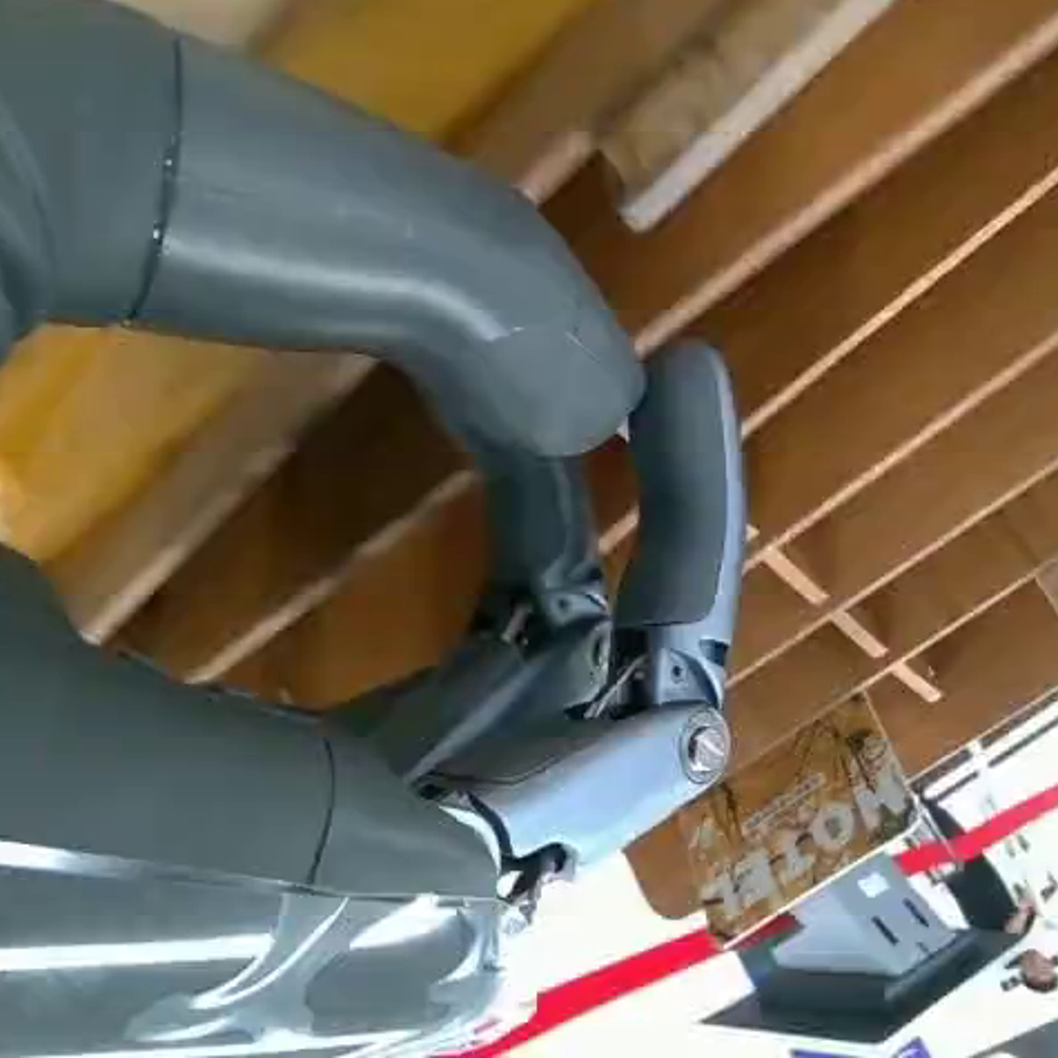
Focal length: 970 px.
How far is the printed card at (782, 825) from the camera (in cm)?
22.8
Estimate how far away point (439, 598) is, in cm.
18.7
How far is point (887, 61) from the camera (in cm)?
14.6
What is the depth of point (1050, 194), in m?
0.171
